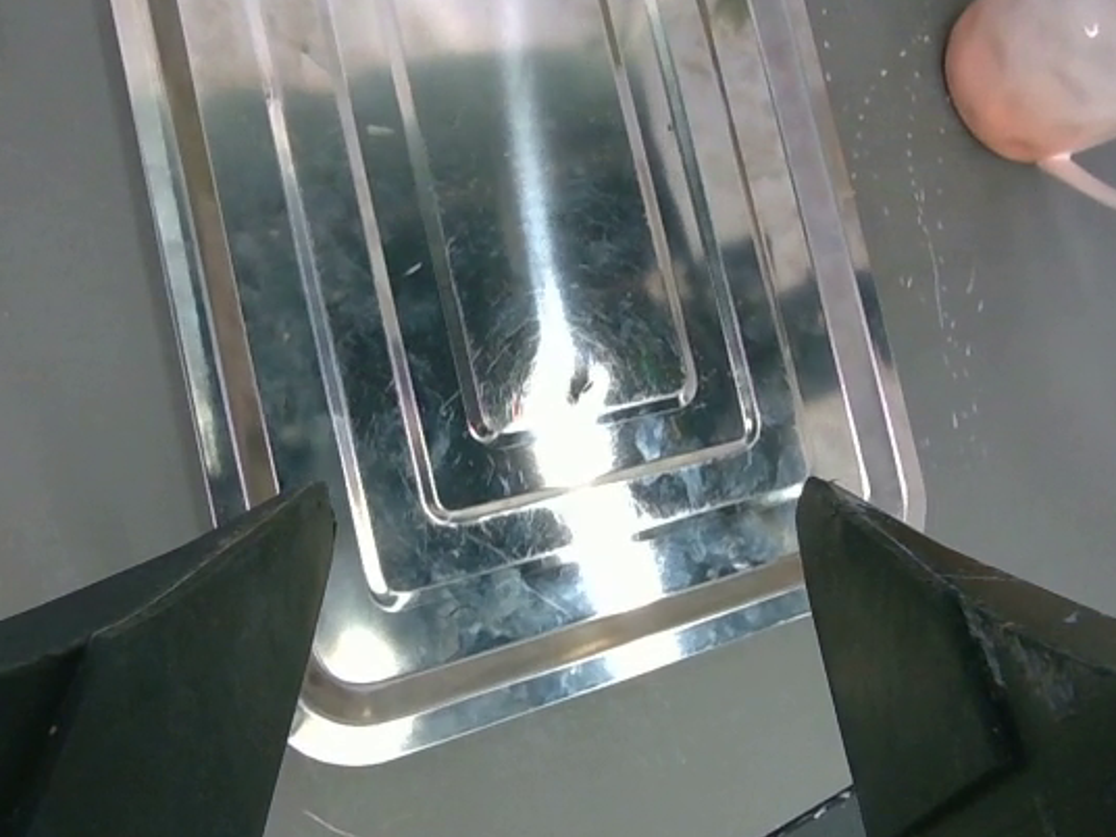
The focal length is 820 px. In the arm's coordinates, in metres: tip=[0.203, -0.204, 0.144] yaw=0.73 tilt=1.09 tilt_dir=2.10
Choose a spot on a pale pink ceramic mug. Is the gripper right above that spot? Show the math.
Pale pink ceramic mug: pixel (1083, 48)
Where the gripper would land: (431, 523)
Gap right in the image ≈ 0.230 m
Gap up in the image ≈ 0.176 m
Image right, in the arm's axes = (cos(yaw), sin(yaw)) = (cos(0.73), sin(0.73)) = (0.745, 0.667)
Image up, in the arm's axes = (-sin(yaw), cos(yaw)) = (-0.667, 0.745)
Move = gap right · image right + gap up · image up = 0.230 · (0.745, 0.667) + 0.176 · (-0.667, 0.745) = (0.054, 0.285) m
New position = tip + move = (0.203, -0.204) + (0.054, 0.285) = (0.257, 0.081) m
Length of the move = √(0.054² + 0.285²) = 0.290 m
Lined up (within 0.02 m)? 0.290 ≥ 0.02, so no
